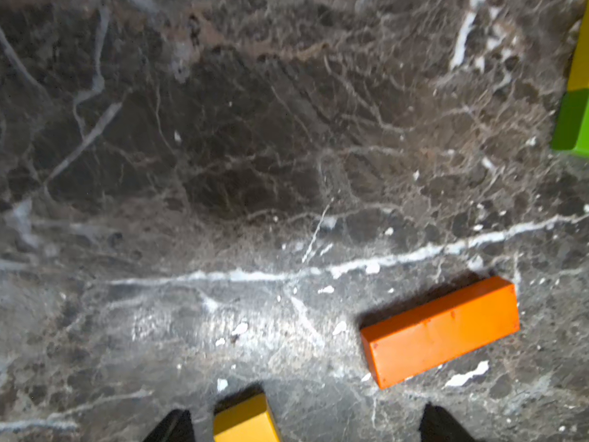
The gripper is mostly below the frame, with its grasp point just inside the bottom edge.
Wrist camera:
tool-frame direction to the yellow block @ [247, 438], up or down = down
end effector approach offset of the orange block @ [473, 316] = 8.0 cm
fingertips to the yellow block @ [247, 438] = 8.8 cm
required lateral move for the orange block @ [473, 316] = right
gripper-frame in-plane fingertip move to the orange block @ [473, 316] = 9.4 cm to the right; 3.0 cm down
